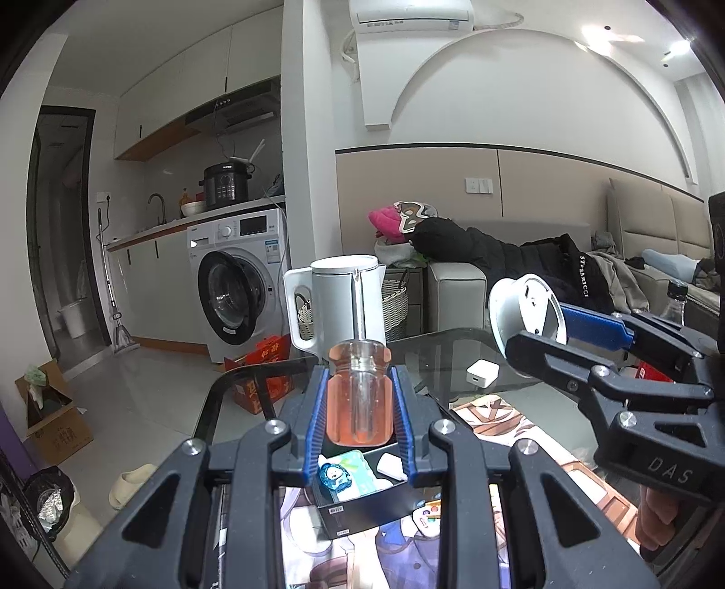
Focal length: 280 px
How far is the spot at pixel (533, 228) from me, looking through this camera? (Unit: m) 1.50
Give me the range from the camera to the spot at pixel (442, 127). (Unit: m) 1.47
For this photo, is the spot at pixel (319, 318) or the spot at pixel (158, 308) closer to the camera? spot at pixel (319, 318)
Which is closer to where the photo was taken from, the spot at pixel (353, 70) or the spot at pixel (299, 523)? spot at pixel (299, 523)
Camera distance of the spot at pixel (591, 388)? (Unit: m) 0.07
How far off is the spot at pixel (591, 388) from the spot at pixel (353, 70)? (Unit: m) 2.11
